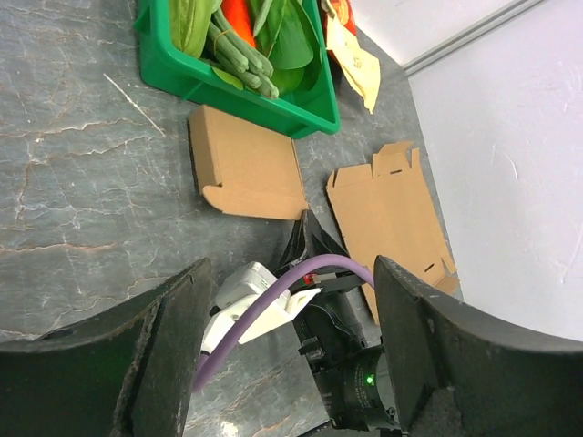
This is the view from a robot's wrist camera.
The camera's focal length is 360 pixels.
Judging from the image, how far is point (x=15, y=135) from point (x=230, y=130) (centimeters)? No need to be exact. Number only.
17
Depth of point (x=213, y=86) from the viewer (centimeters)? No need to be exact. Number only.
33
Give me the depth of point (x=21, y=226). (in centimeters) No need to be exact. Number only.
23
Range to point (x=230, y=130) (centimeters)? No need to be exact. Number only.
36
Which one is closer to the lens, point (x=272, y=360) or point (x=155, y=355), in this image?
point (x=155, y=355)
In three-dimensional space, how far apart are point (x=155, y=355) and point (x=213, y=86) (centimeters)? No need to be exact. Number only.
30
